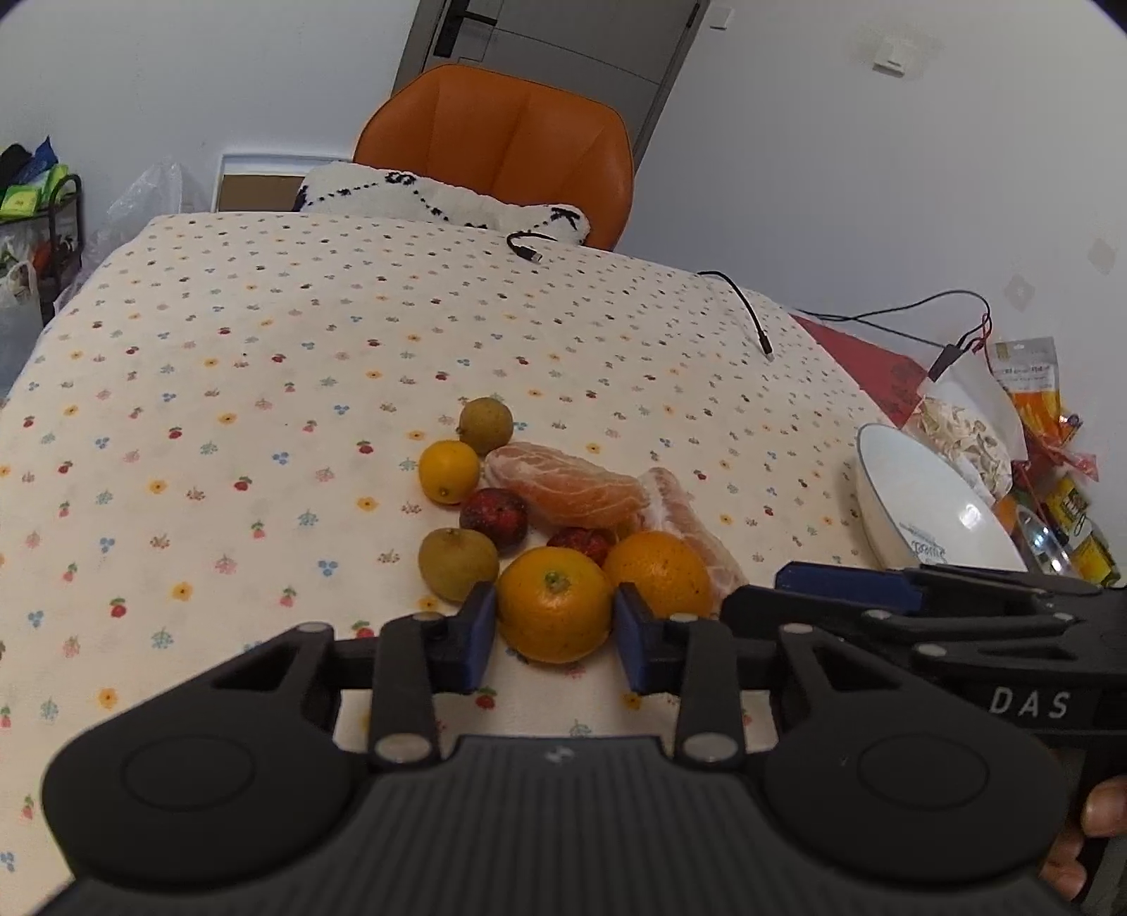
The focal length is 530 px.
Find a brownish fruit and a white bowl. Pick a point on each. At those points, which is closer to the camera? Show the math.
Brownish fruit: at (499, 513), depth ≈ 19.2 cm
White bowl: at (921, 513), depth ≈ 34.3 cm
Depths: 19.2 < 34.3
Answer: brownish fruit
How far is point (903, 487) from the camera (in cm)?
35.2
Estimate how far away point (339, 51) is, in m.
1.040
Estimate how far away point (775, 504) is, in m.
0.291
